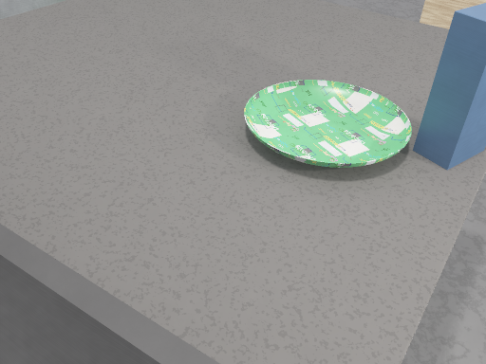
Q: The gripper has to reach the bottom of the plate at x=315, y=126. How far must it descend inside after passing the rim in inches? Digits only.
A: 1
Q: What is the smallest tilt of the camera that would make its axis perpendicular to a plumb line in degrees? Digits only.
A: 37
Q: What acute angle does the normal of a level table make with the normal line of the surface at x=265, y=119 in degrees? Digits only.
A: 23
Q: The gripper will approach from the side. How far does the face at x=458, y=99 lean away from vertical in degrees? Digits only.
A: 0
